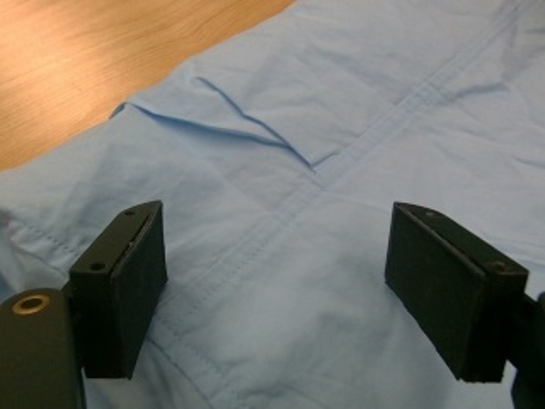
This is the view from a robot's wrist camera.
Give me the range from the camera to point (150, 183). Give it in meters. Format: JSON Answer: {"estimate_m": 0.105}
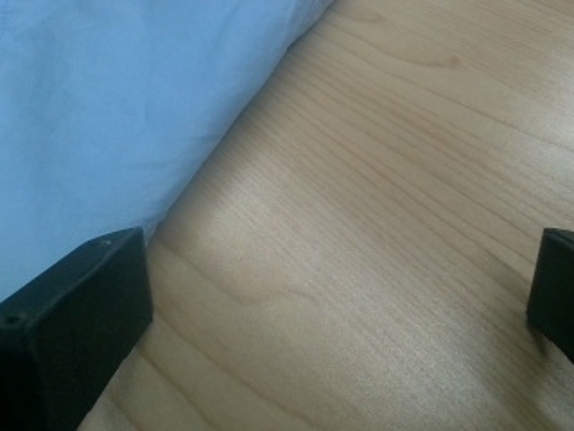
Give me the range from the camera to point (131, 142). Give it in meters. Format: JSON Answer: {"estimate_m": 0.101}
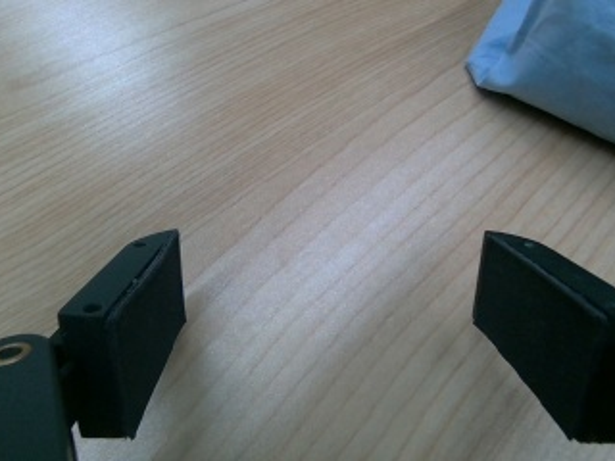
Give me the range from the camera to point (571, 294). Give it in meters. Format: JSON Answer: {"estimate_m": 0.069}
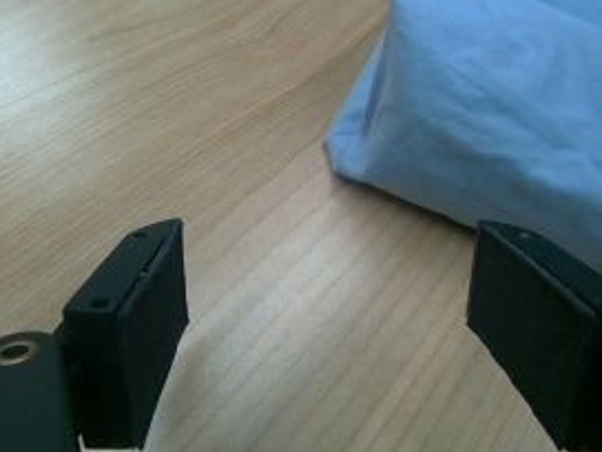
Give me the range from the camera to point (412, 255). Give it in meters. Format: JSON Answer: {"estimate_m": 0.140}
